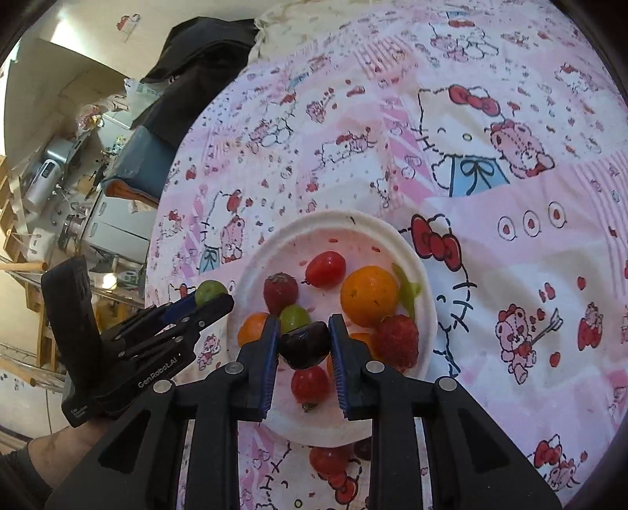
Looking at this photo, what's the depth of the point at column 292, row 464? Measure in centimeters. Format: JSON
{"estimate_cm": 16.8}

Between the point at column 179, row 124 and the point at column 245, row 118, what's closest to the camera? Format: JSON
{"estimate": "point at column 245, row 118"}

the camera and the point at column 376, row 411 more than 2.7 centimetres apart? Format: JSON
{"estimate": true}

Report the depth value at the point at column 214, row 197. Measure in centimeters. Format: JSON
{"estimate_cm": 36.3}

